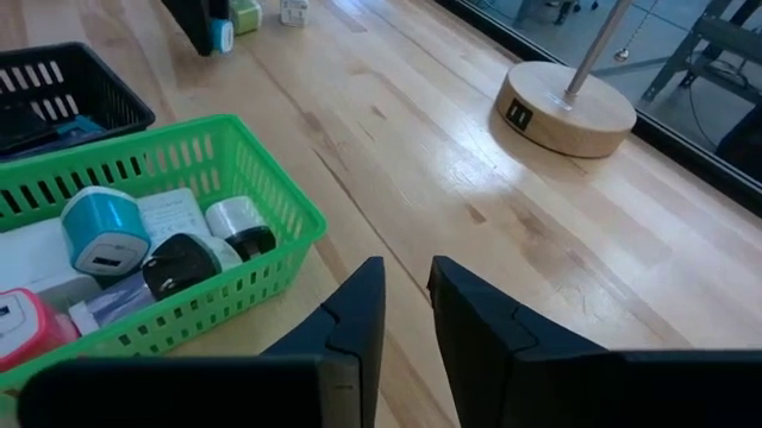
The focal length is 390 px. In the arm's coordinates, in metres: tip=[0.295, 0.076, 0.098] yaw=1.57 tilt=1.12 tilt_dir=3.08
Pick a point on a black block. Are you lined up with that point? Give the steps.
Black block: at (179, 264)
Going straight down, the gripper lands at: (371, 407)
Offset right in the picture ≈ -0.091 m
Offset up in the picture ≈ 0.036 m
Picture right, in the arm's axes = (cos(yaw), sin(yaw)) = (cos(1.57), sin(1.57)) = (0.001, 1.000)
Picture up, in the arm's axes = (-sin(yaw), cos(yaw)) = (-1.000, 0.001)
Move = offset right × picture right + offset up × picture up = -0.091 × (0.001, 1.000) + 0.036 × (-1.000, 0.001) = (-0.036, -0.091) m
Goal = tip + move = (0.295, 0.076) + (-0.036, -0.091) = (0.259, -0.015) m
Distance to move = √((-0.036)² + (-0.091)²) = 0.098 m
Lined up (within 0.02 m)? 0.098 ≥ 0.02, so no
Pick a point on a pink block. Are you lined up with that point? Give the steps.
Pink block: at (24, 327)
Going straight down, the gripper lands at: (371, 407)
Offset right in the picture ≈ -0.131 m
Offset up in the picture ≈ 0.002 m
Picture right, in the arm's axes = (cos(yaw), sin(yaw)) = (cos(1.57), sin(1.57)) = (0.001, 1.000)
Picture up, in the arm's axes = (-sin(yaw), cos(yaw)) = (-1.000, 0.001)
Move = offset right × picture right + offset up × picture up = -0.131 × (0.001, 1.000) + 0.002 × (-1.000, 0.001) = (-0.002, -0.131) m
Goal = tip + move = (0.295, 0.076) + (-0.002, -0.131) = (0.293, -0.055) m
Distance to move = √((-0.002)² + (-0.131)²) = 0.131 m
Lined up (within 0.02 m)? 0.131 ≥ 0.02, so no
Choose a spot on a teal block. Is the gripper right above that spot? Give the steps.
Teal block: at (106, 232)
Going straight down, the gripper lands at: (371, 407)
Offset right in the picture ≈ -0.129 m
Offset up in the picture ≈ 0.052 m
Picture right, in the arm's axes = (cos(yaw), sin(yaw)) = (cos(1.57), sin(1.57)) = (0.001, 1.000)
Picture up, in the arm's axes = (-sin(yaw), cos(yaw)) = (-1.000, 0.001)
Move = offset right × picture right + offset up × picture up = -0.129 × (0.001, 1.000) + 0.052 × (-1.000, 0.001) = (-0.052, -0.129) m
Goal = tip + move = (0.295, 0.076) + (-0.052, -0.129) = (0.243, -0.053) m
Distance to move = √((-0.052)² + (-0.129)²) = 0.139 m
Lined up (within 0.02 m)? 0.139 ≥ 0.02, so no
